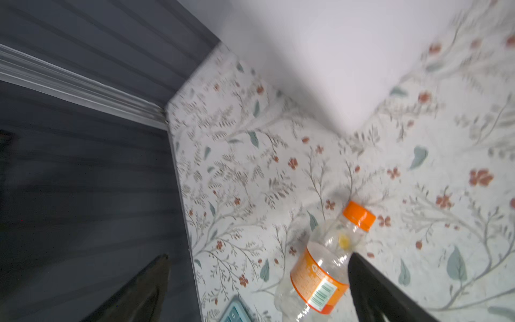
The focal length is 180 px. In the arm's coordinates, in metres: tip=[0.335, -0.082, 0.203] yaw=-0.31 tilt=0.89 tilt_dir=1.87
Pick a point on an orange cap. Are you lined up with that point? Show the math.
Orange cap: pixel (355, 212)
Where the gripper would land if lowered straight down: (325, 233)
Offset right in the picture ≈ 0.031 m
Offset up in the picture ≈ 0.021 m
Picture right, in the arm's axes = (cos(yaw), sin(yaw)) = (cos(-0.31), sin(-0.31)) = (0.952, -0.305)
Picture up, in the arm's axes = (-sin(yaw), cos(yaw)) = (0.305, 0.952)
Move = offset right × picture right + offset up × picture up = 0.031 × (0.952, -0.305) + 0.021 × (0.305, 0.952) = (0.036, 0.011) m
New position = tip + move = (0.335, -0.082) + (0.036, 0.011) = (0.371, -0.071) m
Distance to move = √(0.036² + 0.011²) = 0.038 m
Lined up (within 0.02 m)? 0.038 ≥ 0.02, so no
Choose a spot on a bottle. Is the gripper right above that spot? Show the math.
Bottle: pixel (310, 291)
Where the gripper would land if lowered straight down: (325, 233)
Offset right in the picture ≈ -0.019 m
Offset up in the picture ≈ -0.056 m
Picture right, in the arm's axes = (cos(yaw), sin(yaw)) = (cos(-0.31), sin(-0.31)) = (0.952, -0.305)
Picture up, in the arm's axes = (-sin(yaw), cos(yaw)) = (0.305, 0.952)
Move = offset right × picture right + offset up × picture up = -0.019 × (0.952, -0.305) + (-0.056) × (0.305, 0.952) = (-0.035, -0.048) m
New position = tip + move = (0.335, -0.082) + (-0.035, -0.048) = (0.300, -0.130) m
Distance to move = √((-0.035)² + (-0.048)²) = 0.059 m
Lined up (within 0.02 m)? 0.059 ≥ 0.02, so no
